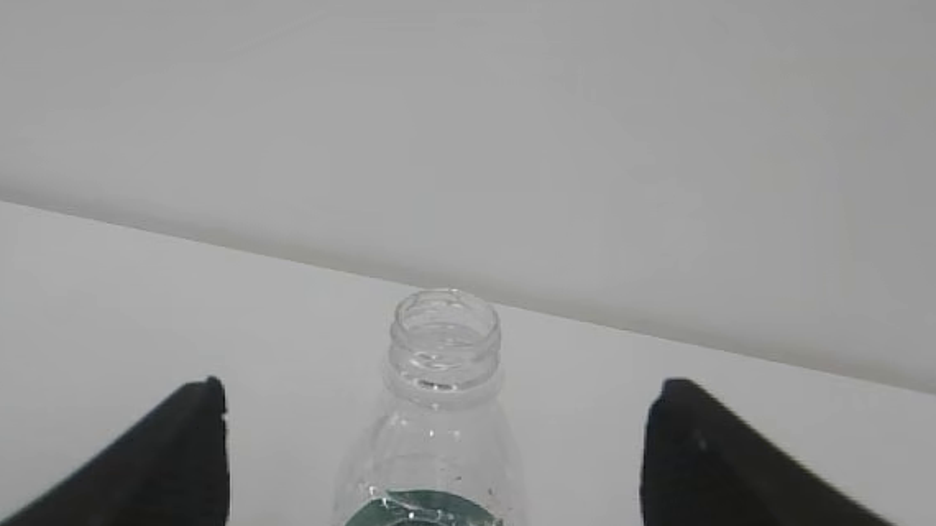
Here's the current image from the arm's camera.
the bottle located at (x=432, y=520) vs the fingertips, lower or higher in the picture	lower
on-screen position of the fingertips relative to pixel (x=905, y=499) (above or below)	above
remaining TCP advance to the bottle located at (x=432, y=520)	7.9 centimeters
